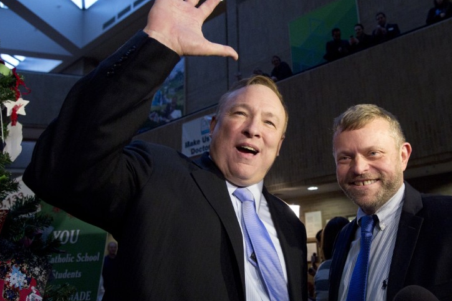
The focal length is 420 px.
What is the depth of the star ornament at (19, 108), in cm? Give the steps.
Endpoints: (2, 102), (29, 102)
Physical span ≈ 12.6 cm
Apparent span = 29 - 2 = 27 px
Depth = focal length × physical span / apparent span = 420 × 12.6 / 27 = 196.0 cm
